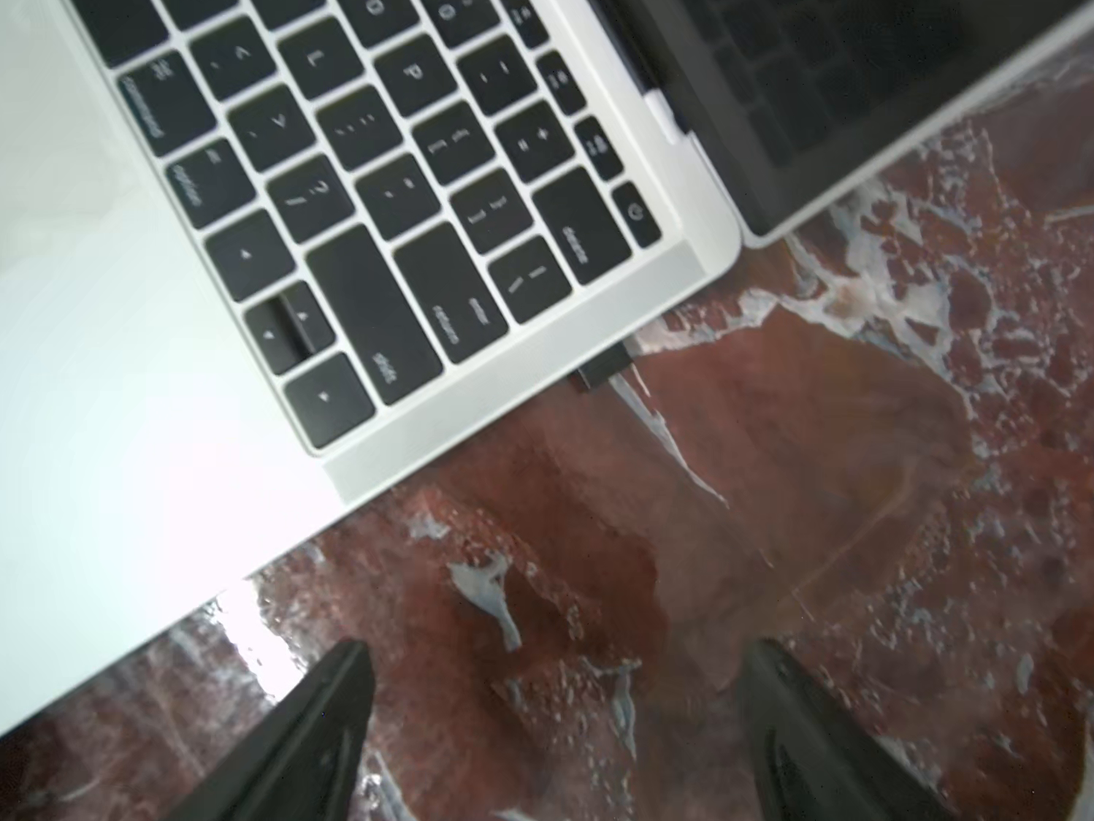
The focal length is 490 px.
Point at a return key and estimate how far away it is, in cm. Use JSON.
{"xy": [458, 315], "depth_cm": 12.3}
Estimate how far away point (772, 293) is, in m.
0.142
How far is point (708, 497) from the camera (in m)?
0.135
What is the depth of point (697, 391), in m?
0.137
